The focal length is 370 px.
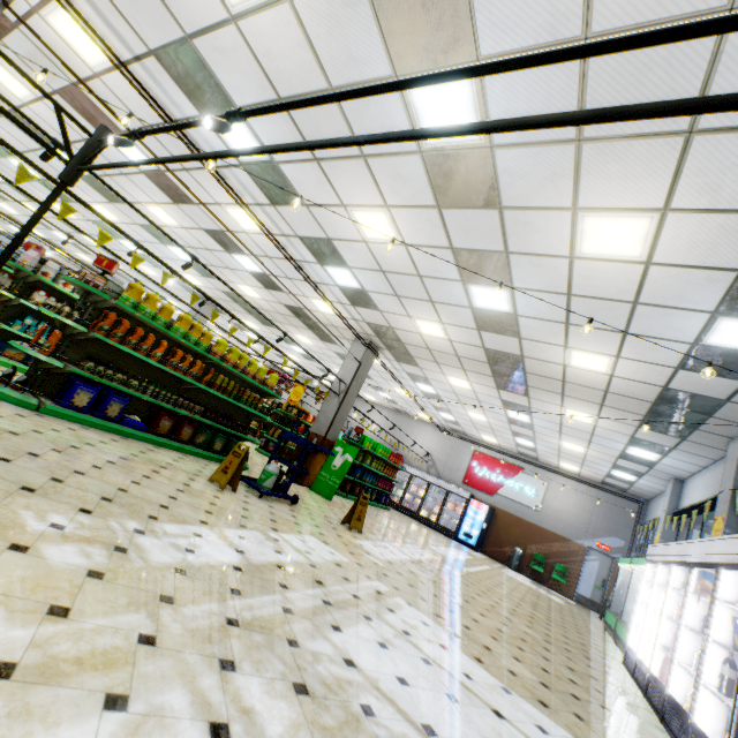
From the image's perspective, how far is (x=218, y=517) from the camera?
4422mm

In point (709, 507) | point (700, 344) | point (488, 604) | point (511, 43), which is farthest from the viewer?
point (709, 507)

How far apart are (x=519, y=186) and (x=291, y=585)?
16.5ft

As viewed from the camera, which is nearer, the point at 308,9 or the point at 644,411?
the point at 308,9

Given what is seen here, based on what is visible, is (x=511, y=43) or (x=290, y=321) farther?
(x=290, y=321)

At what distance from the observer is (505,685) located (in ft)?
11.4

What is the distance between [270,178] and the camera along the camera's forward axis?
6.46 m

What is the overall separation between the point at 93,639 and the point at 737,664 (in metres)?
5.92

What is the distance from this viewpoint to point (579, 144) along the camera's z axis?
146 inches

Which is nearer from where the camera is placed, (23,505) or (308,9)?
(23,505)

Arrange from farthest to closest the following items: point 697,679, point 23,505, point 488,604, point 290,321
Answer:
point 290,321
point 488,604
point 697,679
point 23,505

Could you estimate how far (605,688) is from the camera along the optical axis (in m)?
4.93

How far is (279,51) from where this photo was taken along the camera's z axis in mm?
4203

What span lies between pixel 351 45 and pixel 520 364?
7.20m

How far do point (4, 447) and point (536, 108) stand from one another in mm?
6030

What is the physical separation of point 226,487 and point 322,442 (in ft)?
17.1

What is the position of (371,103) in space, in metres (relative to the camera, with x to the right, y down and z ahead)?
(0.03, -3.09, 4.29)

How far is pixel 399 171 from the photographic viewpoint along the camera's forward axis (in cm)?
505

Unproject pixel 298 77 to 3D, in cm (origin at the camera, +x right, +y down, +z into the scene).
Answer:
(-85, -348, 441)

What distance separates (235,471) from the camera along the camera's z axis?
20.2ft

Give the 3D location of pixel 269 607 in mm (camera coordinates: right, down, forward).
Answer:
(-770, 1839, 2850)

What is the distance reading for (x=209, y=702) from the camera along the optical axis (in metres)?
1.71

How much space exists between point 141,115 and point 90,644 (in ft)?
25.8
